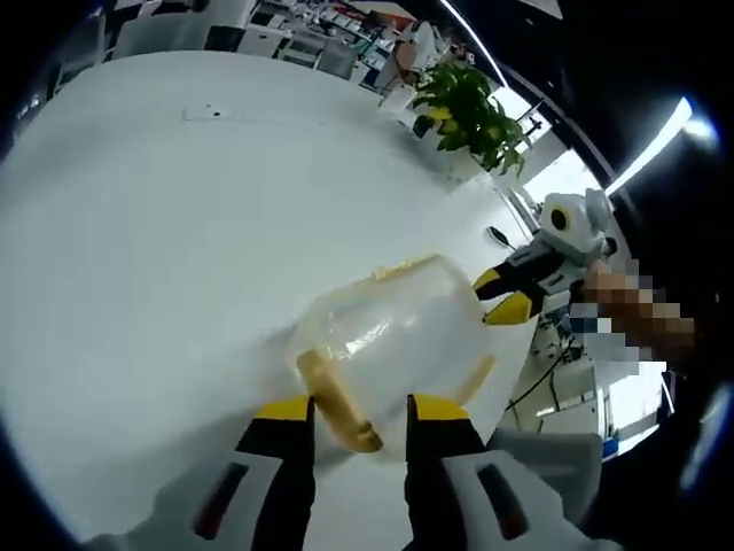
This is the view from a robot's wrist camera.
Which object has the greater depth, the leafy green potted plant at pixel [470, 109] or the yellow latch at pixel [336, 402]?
The leafy green potted plant
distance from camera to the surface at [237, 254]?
0.189 m
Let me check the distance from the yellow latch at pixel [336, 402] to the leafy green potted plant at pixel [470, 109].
0.674 m
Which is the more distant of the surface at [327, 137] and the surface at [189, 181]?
The surface at [327, 137]
